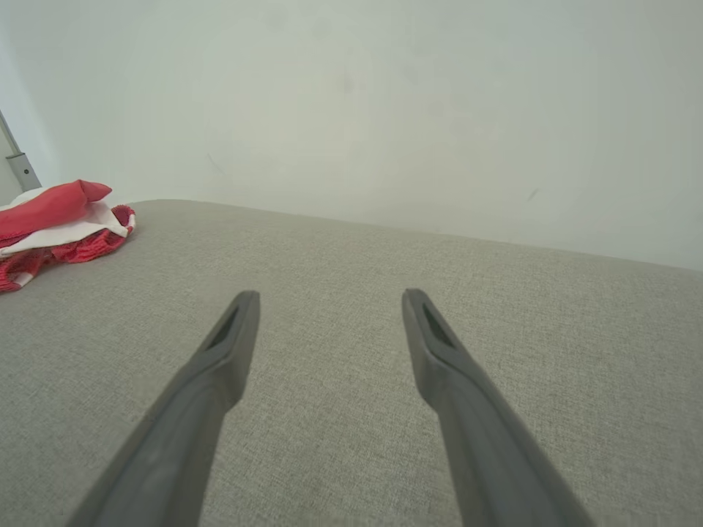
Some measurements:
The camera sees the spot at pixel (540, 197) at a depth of 0.457 m.
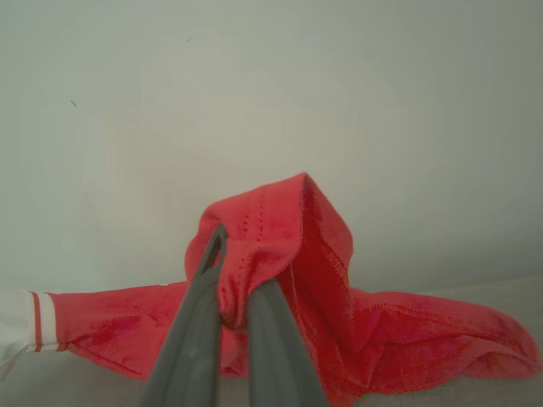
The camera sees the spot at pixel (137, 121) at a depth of 0.278 m.
